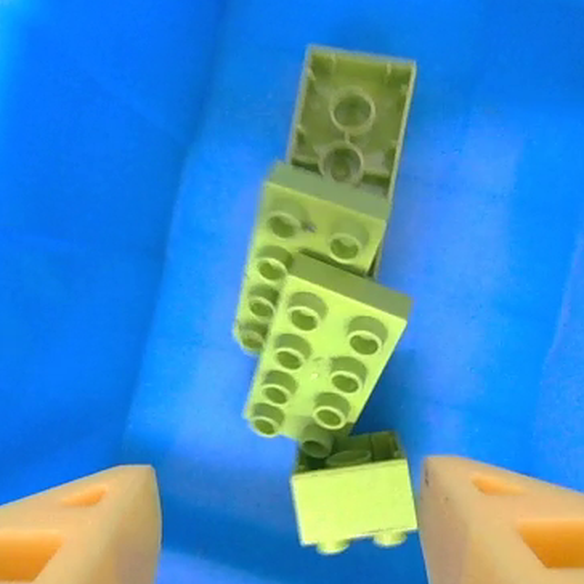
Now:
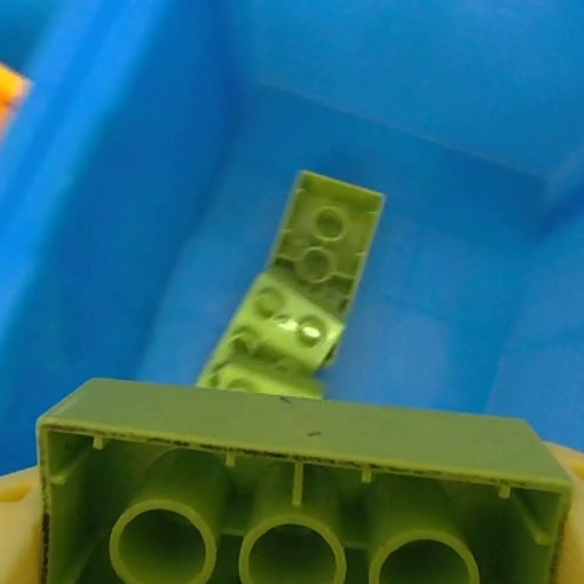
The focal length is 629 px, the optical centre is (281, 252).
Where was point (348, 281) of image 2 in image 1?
[383, 176]
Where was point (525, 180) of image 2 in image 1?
out of view
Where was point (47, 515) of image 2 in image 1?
on the gripper
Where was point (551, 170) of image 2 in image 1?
out of view
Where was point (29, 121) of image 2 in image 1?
out of view
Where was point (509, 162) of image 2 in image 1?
out of view
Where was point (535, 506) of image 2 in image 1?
on the gripper
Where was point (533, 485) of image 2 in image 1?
on the gripper
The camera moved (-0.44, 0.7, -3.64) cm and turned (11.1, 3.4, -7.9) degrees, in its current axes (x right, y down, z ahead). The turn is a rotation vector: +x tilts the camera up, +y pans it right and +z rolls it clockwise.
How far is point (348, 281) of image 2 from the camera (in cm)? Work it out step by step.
In image 1: (383, 176)
Lens distortion: small
With the camera's turn undone = (383, 176) rotated by (-11.1, -3.4, 7.9) degrees = (346, 310)
Shift in y = 310 − 281 = 29 px
Pixels from centre = 310 − 252 = 58 px
Depth = (focal length × move down − pixels from centre × move ahead) ÷ shift = (629 × 0.7 − 58 × (-3.64)) ÷ 29 = (440.3 − (-211.12)) ÷ 29 = 651.42 ÷ 29 = 22.5 cm
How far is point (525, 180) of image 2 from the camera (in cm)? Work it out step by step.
In image 1: out of view, so can't triangulate
Estimated depth ≈ 25.0 cm
